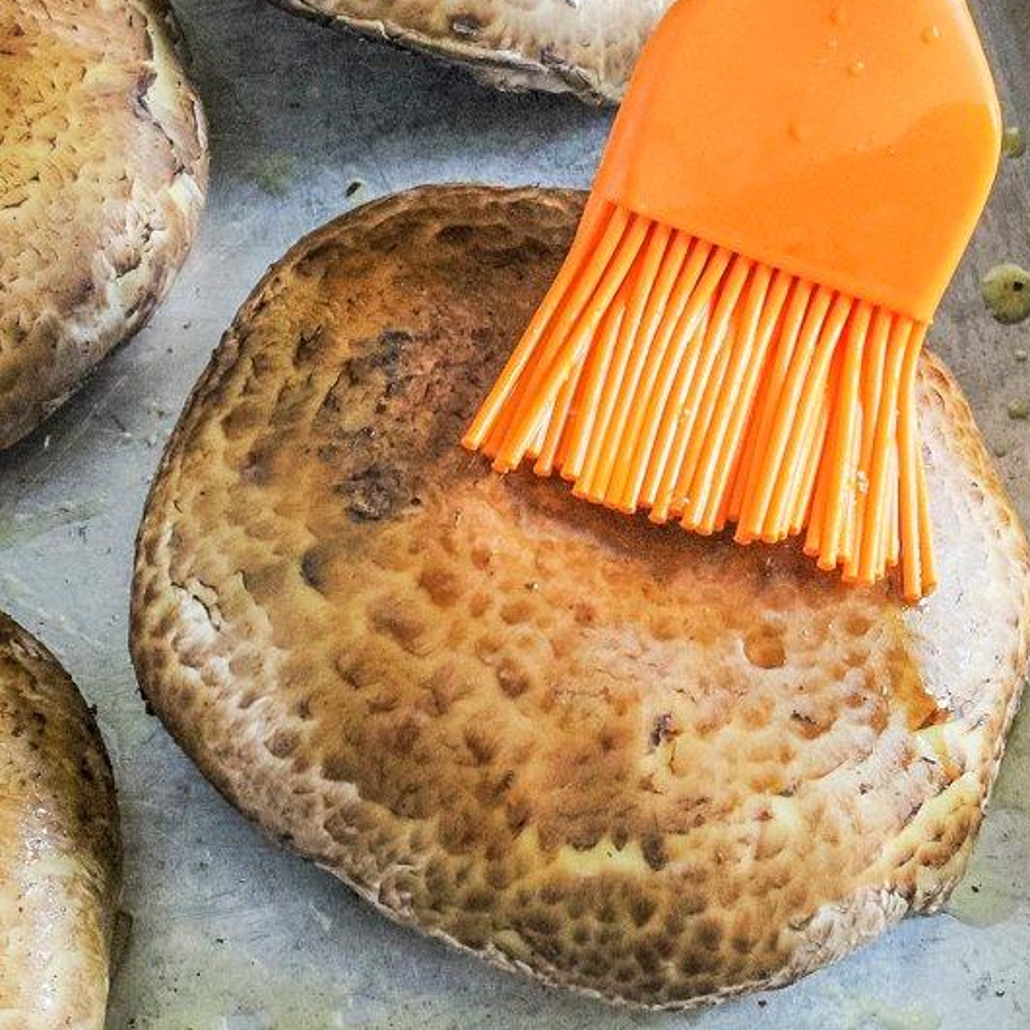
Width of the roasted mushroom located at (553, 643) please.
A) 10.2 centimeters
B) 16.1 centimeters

A

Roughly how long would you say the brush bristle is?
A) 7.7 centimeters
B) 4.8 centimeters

B

